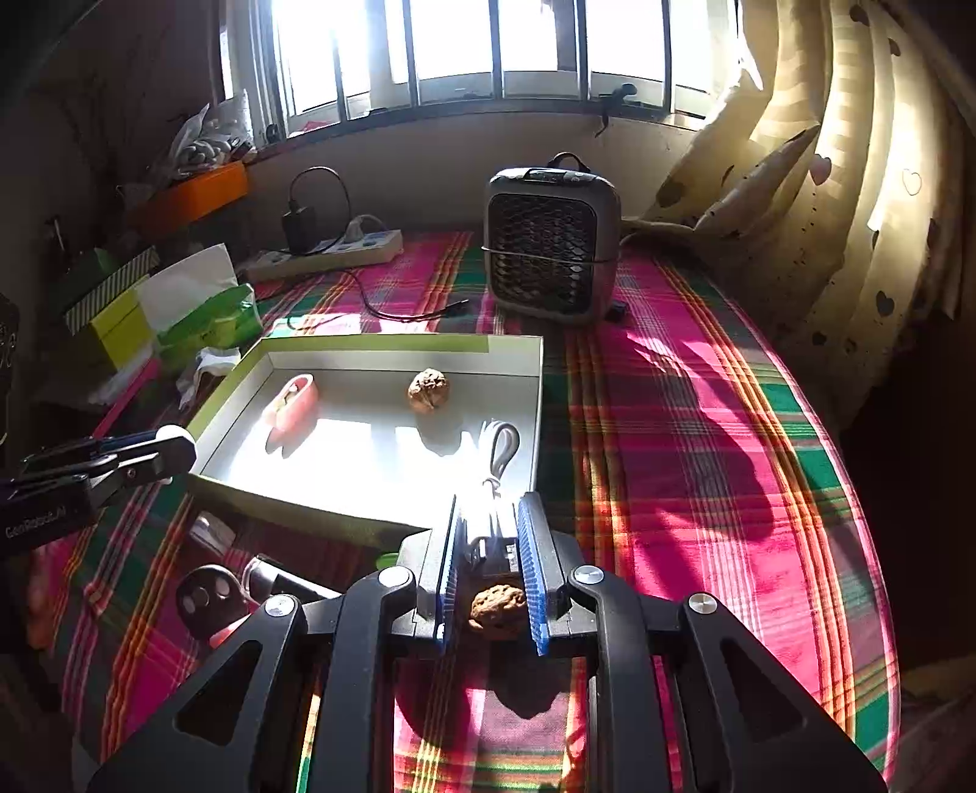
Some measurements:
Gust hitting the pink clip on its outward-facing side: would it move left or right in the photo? right
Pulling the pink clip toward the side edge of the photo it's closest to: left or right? left
